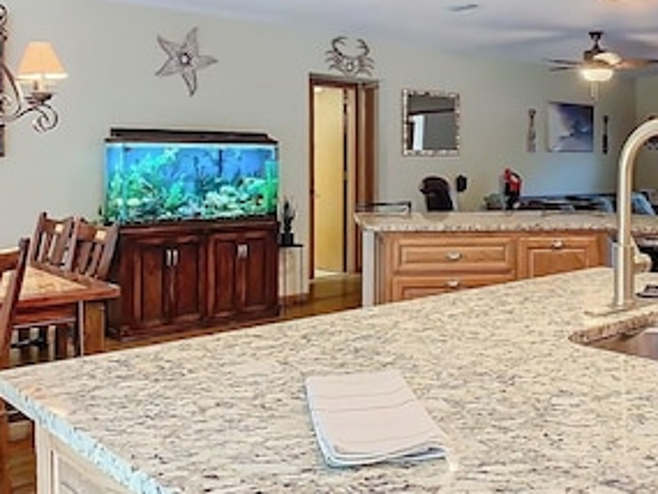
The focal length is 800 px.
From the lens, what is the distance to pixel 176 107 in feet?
20.4

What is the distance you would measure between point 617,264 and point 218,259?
175 inches

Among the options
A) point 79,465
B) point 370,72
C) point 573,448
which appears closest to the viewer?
point 573,448

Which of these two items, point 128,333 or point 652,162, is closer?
point 128,333

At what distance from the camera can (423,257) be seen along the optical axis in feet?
13.1

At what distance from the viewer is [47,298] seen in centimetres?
302

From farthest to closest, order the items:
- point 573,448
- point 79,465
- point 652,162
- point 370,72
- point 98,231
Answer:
point 652,162 > point 370,72 > point 98,231 > point 79,465 > point 573,448

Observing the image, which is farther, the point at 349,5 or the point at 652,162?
the point at 652,162

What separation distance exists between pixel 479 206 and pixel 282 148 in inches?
106

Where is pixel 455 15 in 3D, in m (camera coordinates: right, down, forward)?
(1.00, -1.83, 6.07)

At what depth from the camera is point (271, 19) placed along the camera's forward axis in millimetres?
6382

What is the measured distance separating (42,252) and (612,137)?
785 centimetres

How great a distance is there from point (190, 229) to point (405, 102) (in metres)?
2.81

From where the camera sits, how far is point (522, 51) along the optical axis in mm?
7993

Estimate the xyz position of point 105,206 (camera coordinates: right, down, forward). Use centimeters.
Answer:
(-154, -30, 587)

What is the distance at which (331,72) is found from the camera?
23.1 ft

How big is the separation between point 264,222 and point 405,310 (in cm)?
443

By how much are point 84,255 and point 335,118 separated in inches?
198

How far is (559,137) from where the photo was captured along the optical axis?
9.30 m

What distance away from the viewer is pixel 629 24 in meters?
6.32

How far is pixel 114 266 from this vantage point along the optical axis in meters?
5.72

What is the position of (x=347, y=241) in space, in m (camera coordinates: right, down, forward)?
(0.22, -0.07, 8.24)

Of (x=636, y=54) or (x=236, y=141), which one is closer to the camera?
(x=236, y=141)
